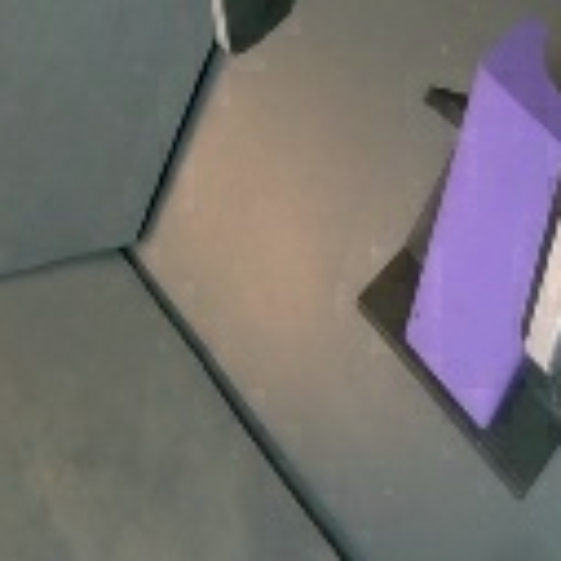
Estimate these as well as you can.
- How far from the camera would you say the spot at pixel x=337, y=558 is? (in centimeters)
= 43.8
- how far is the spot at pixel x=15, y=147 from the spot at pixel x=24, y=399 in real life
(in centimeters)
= 13.0
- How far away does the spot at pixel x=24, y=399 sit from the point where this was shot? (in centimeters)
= 49.7
